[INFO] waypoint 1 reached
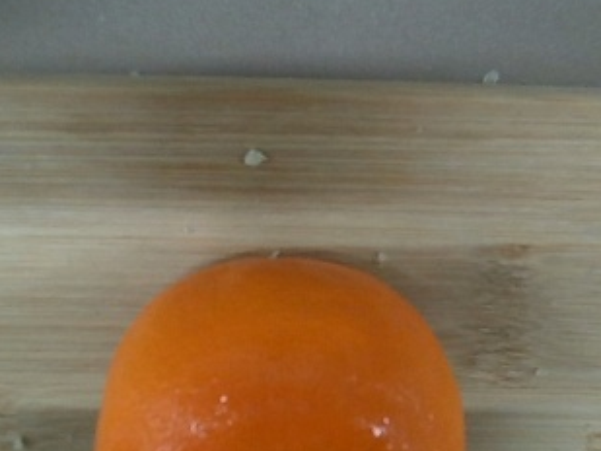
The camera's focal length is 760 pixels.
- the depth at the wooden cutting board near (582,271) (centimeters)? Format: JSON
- {"answer_cm": 17.7}
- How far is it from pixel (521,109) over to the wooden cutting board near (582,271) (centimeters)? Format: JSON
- {"answer_cm": 4.2}
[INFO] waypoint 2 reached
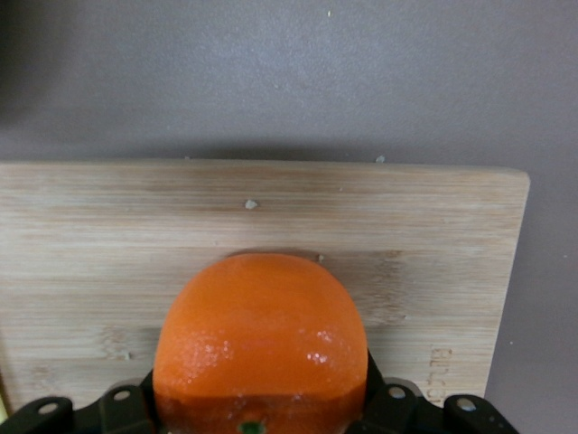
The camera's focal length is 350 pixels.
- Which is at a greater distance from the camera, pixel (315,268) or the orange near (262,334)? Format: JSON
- {"answer": "pixel (315,268)"}
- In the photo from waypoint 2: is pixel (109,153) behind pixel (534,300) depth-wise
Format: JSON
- {"answer": false}
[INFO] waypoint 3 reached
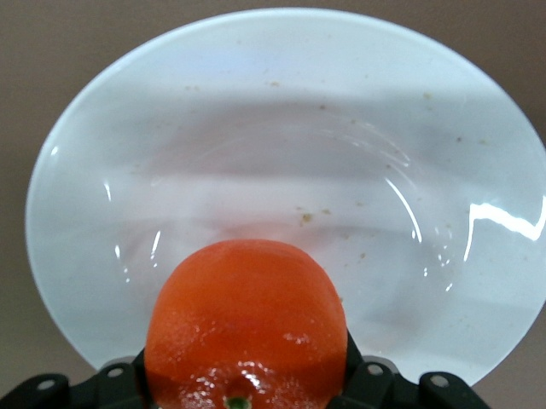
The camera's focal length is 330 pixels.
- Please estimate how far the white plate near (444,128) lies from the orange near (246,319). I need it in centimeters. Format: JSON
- {"answer_cm": 10.2}
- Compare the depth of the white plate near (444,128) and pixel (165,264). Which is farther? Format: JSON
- {"answer": "pixel (165,264)"}
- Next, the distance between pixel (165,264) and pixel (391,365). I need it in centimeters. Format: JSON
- {"answer_cm": 11.2}
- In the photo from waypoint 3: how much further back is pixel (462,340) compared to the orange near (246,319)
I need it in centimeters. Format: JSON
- {"answer_cm": 6.4}
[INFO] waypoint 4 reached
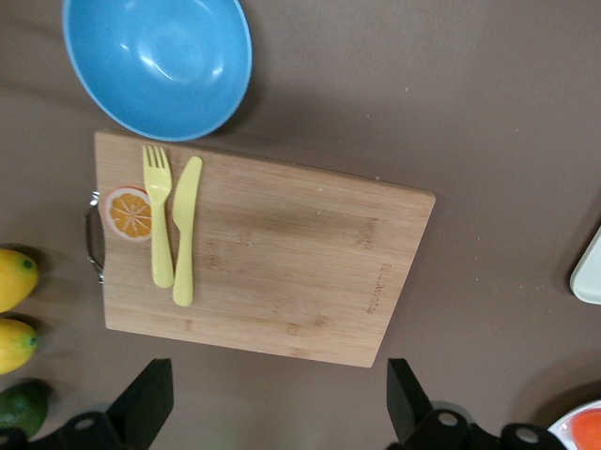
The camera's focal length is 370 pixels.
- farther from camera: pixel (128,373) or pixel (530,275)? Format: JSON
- {"answer": "pixel (128,373)"}
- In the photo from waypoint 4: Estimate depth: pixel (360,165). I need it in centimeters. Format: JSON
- {"answer_cm": 35.9}
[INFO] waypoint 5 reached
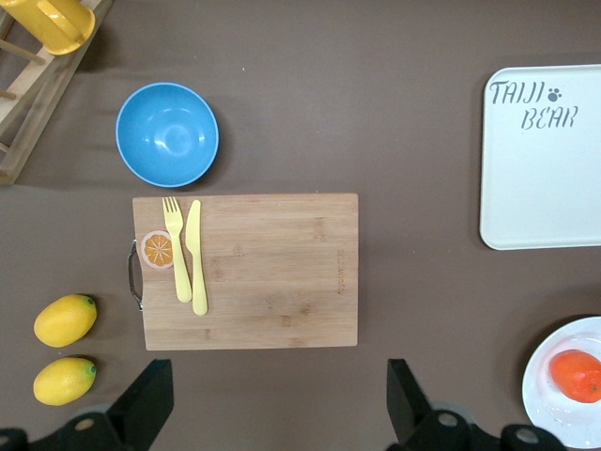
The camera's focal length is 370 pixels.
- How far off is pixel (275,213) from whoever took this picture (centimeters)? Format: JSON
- {"answer_cm": 53.4}
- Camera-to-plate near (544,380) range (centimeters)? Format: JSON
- {"answer_cm": 58.3}
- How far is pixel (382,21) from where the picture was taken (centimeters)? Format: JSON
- {"answer_cm": 51.0}
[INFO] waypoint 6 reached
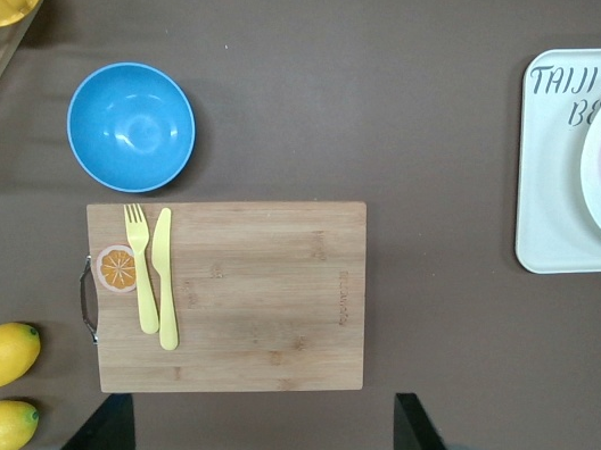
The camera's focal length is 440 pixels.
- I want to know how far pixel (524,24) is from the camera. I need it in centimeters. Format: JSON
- {"answer_cm": 51.8}
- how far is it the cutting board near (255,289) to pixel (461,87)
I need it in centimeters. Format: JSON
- {"answer_cm": 34.1}
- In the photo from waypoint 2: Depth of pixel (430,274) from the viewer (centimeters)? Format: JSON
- {"answer_cm": 15.3}
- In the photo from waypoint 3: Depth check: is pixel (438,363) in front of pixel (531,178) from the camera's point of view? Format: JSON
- {"answer": false}
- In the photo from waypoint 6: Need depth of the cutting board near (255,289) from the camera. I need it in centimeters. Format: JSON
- {"answer_cm": 53.0}
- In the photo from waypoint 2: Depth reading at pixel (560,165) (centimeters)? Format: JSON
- {"answer_cm": 15.5}
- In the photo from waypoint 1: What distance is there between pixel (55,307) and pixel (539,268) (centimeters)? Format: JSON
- {"answer_cm": 11.4}
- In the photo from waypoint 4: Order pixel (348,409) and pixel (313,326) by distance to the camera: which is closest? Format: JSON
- {"answer": "pixel (313,326)"}
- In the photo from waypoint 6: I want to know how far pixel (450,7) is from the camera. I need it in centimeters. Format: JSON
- {"answer_cm": 51.3}
